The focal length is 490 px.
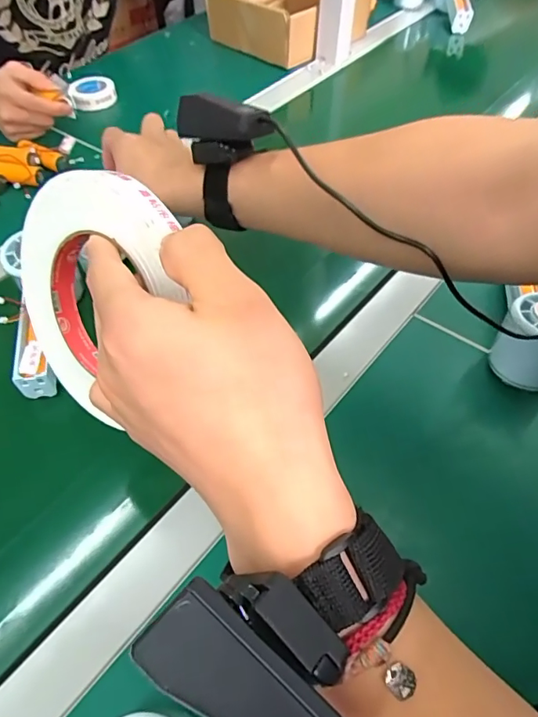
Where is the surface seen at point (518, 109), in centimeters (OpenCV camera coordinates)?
(89.3, -88.8, 182.8)

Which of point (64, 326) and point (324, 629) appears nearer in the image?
point (324, 629)

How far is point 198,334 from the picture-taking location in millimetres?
166

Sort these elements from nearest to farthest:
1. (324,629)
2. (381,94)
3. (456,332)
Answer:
(324,629)
(456,332)
(381,94)

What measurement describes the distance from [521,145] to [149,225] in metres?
0.20

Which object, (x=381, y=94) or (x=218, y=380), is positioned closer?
(x=218, y=380)

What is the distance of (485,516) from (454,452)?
52 millimetres

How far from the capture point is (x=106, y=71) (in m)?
0.81

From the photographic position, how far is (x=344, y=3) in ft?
2.42

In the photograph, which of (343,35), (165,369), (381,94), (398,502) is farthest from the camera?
(381,94)

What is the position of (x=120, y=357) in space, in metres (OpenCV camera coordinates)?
(-0.053, 0.000, 0.173)

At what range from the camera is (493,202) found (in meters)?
0.27

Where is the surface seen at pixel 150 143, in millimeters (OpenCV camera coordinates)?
(-104, -187, 435)

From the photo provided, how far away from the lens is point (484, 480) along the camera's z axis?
371 millimetres

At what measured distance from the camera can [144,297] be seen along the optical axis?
18.0cm

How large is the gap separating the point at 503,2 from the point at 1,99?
136.0cm

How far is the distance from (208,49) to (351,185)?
2.315ft

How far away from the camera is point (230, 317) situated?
169 mm

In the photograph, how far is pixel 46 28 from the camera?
2.426 ft

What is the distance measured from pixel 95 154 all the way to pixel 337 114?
1.12 metres

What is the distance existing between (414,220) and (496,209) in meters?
0.04

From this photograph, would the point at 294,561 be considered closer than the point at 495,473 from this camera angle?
Yes

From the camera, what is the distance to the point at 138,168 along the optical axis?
0.40 m
